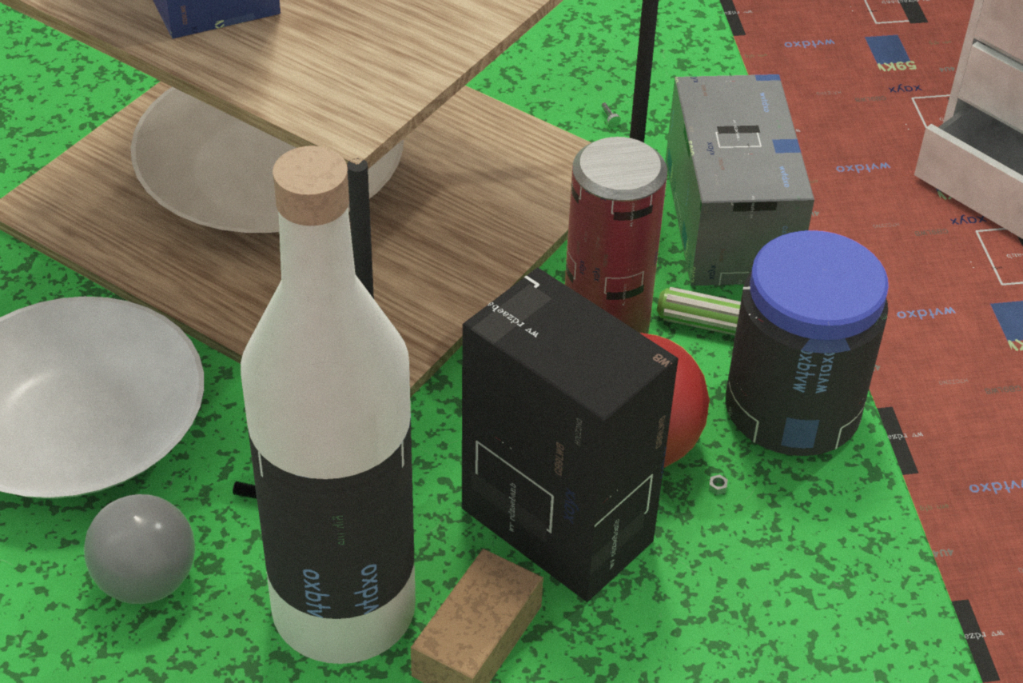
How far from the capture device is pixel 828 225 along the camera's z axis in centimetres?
235.8

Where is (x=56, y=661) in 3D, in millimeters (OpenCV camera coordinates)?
(-233, 164, 898)

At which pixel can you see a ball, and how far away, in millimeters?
[139,549], 886 millimeters

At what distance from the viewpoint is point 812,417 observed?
3.192ft

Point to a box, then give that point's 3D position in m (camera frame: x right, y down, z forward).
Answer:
(734, 173), at (0.136, -0.102, 1.066)

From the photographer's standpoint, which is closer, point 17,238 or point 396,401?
point 396,401

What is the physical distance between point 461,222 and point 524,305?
257 millimetres

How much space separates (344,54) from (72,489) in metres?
0.280

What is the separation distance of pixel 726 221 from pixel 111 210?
0.392 meters

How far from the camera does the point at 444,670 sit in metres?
0.874

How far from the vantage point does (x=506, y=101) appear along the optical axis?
4.007ft

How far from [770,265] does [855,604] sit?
7.38 inches

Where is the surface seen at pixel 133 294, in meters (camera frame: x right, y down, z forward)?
(-0.231, -0.029, 1.070)

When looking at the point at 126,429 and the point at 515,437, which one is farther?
the point at 126,429

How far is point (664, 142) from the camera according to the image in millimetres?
1195

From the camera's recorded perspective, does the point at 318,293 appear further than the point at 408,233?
No

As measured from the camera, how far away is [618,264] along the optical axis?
3.259ft

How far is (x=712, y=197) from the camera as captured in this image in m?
1.050

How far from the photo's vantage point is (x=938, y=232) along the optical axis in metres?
2.353
